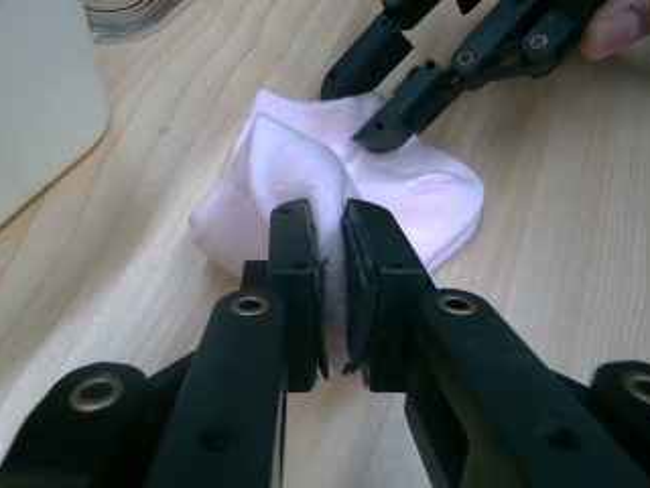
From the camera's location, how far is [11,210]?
14.6 cm

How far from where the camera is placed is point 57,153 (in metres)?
0.152

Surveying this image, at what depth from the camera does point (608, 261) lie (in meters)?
0.183

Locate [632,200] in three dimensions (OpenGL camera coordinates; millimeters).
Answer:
(135, 19, -201)

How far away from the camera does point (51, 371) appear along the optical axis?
130mm

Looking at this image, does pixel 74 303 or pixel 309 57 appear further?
pixel 309 57

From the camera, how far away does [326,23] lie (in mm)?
232

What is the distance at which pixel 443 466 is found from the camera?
69 millimetres

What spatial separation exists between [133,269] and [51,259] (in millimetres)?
28

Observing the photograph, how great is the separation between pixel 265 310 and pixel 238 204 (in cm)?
5.9

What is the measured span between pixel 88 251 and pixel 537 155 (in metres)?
0.193

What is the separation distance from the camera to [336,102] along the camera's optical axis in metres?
0.178

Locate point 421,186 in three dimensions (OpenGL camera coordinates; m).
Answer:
(0.037, 0.023, -0.175)

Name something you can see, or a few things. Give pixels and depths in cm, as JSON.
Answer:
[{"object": "pink sock", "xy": [419, 188], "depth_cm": 17.4}]

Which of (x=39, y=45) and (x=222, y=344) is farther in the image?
(x=39, y=45)

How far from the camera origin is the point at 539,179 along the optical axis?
199 mm

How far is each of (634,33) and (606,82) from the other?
0.303 ft

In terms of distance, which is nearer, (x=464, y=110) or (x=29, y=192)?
(x=29, y=192)
